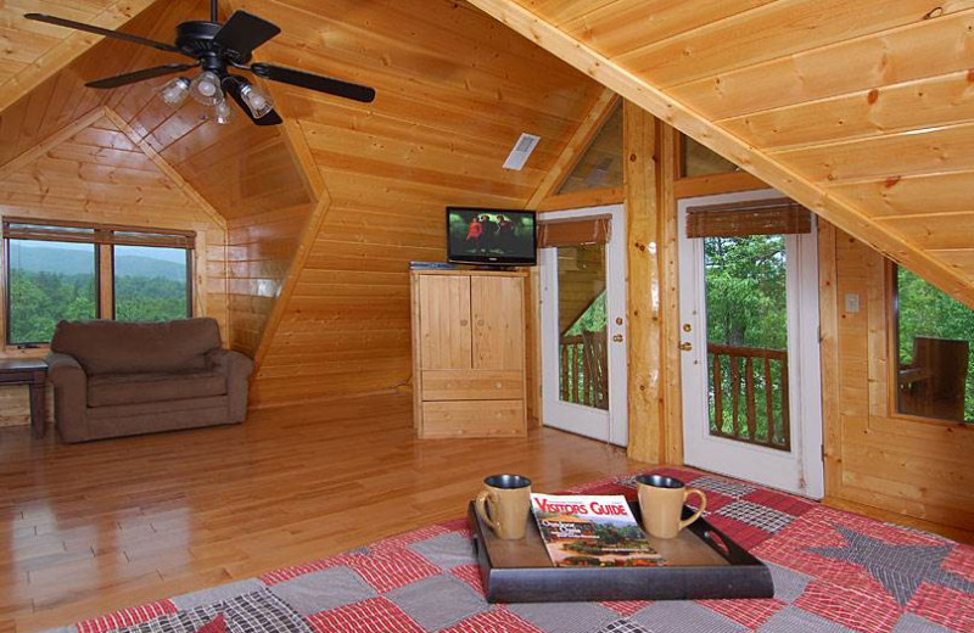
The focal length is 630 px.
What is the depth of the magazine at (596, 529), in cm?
104.3
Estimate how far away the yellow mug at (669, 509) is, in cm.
105.3
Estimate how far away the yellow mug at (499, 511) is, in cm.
103.4
